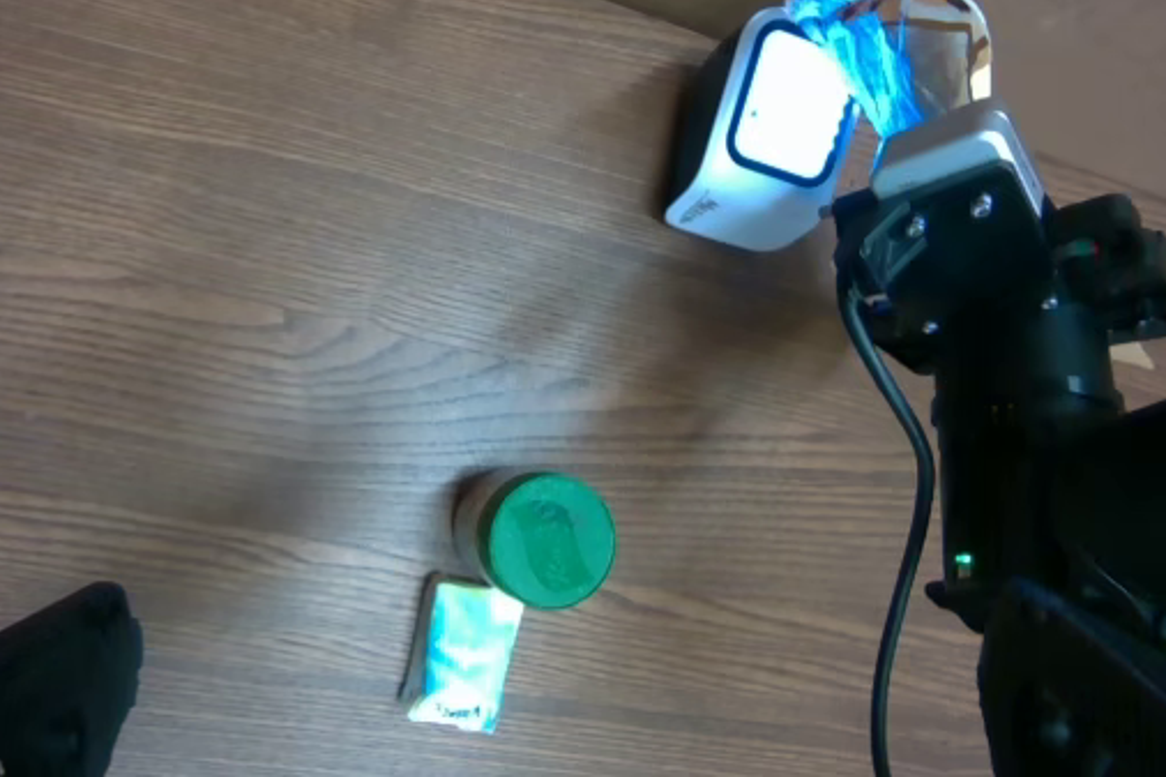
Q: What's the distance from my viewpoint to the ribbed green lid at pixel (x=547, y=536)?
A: 0.366m
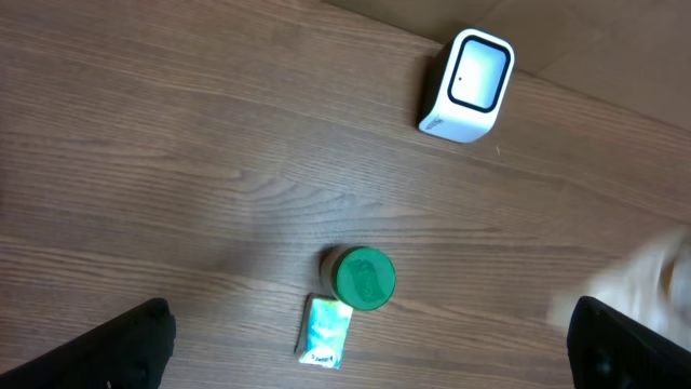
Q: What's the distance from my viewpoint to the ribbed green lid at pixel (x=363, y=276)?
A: 0.367m
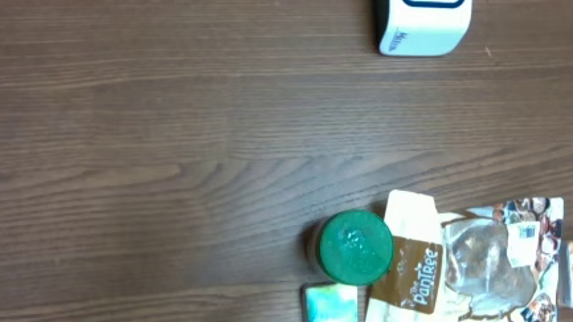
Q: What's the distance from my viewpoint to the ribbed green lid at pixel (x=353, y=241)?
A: 0.368m
